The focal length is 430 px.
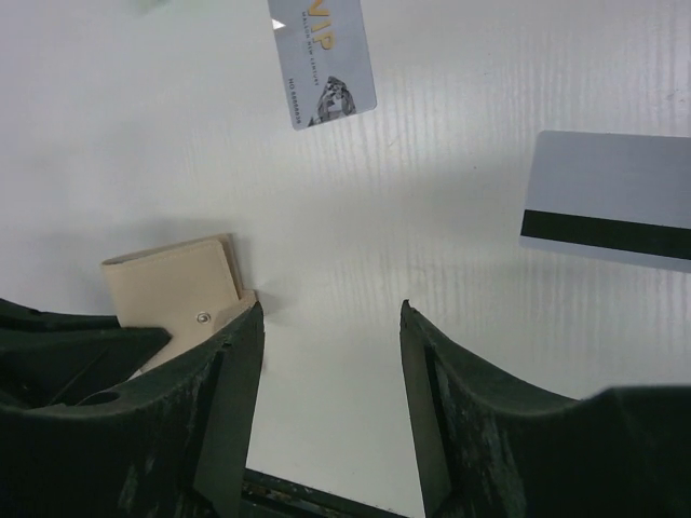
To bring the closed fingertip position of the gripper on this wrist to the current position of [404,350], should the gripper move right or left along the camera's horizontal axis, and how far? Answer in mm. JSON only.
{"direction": "right", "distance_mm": 24}

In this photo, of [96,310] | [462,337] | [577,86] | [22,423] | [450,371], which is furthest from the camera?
[96,310]

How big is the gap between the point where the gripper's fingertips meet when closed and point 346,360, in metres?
0.126

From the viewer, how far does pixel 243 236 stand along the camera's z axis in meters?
0.282

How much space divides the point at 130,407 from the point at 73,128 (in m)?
0.354

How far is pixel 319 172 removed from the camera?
24.4 cm

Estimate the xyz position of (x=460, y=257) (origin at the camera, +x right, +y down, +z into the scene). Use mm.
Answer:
(57, -2, 218)

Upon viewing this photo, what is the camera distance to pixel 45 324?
0.265m

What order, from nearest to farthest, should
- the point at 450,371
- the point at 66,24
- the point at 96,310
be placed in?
1. the point at 450,371
2. the point at 66,24
3. the point at 96,310

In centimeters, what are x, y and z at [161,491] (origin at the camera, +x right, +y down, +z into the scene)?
(-3.0, 3.7, 6.8)

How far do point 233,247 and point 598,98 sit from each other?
222 millimetres

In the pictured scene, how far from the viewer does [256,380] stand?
5.22 inches

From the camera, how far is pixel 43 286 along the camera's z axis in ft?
1.375

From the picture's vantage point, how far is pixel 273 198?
0.263 meters

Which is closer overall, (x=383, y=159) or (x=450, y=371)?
(x=450, y=371)

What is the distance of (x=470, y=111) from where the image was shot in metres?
0.199

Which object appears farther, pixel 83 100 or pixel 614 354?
pixel 83 100

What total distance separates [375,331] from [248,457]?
169 millimetres

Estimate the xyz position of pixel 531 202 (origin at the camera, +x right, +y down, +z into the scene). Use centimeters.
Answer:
(8.5, -2.7, 19.6)

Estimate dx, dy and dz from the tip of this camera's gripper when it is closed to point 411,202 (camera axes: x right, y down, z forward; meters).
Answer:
(0.039, -0.051, 0.074)

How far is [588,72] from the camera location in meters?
0.174

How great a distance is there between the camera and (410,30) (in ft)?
0.665

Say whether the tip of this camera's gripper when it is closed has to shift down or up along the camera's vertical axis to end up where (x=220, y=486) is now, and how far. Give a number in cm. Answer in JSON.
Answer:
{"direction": "down", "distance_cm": 3.2}

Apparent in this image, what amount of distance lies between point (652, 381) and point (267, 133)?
239mm

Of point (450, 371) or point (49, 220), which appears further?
point (49, 220)

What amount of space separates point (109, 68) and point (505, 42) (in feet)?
0.898

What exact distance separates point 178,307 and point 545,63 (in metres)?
0.243
